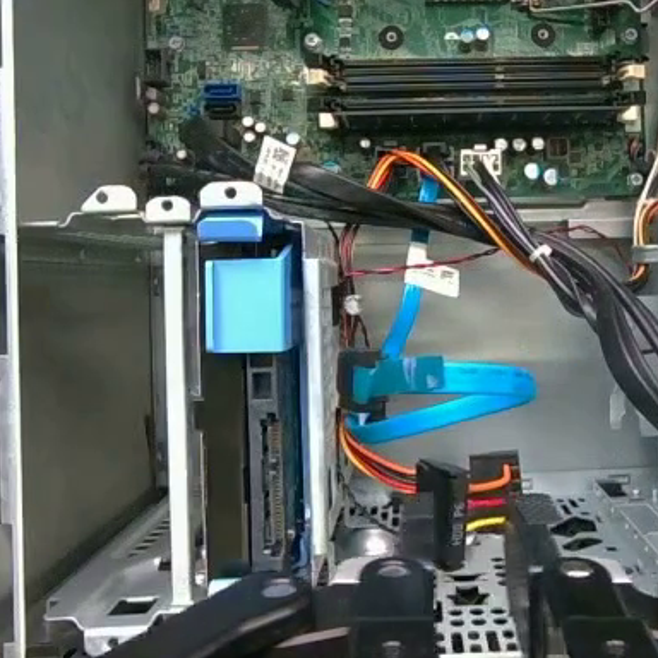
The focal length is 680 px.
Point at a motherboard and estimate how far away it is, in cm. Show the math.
Pixel: (340, 16)
Opposite edges: (148, 23), (641, 23)
Size in pixels = 641 − 148 = 493 px
Real size ≈ 24.4 cm
Depth = focal length × real size ÷ size in pixels = 680 × 24.4 ÷ 493 = 33.7 cm
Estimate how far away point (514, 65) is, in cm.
33.0
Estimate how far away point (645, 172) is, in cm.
33.3
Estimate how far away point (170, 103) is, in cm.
33.1
